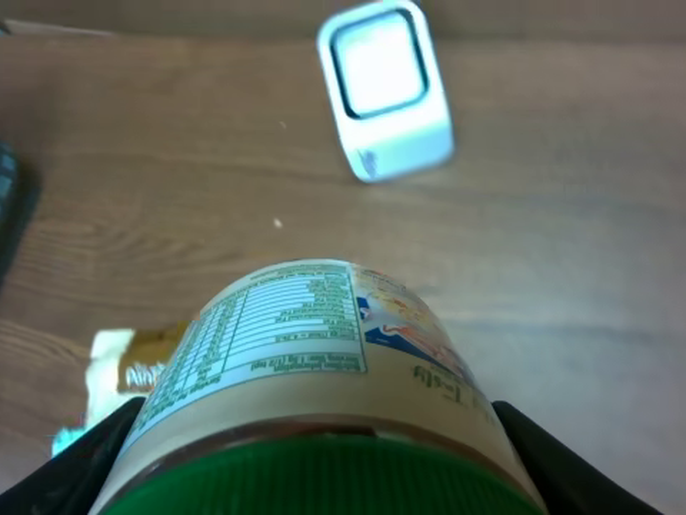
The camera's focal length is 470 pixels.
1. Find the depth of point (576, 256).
37 cm
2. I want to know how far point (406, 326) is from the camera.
8 cm
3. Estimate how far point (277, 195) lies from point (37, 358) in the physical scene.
30 cm
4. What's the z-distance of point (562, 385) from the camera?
34 cm
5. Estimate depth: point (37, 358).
47 cm
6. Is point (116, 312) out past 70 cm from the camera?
No
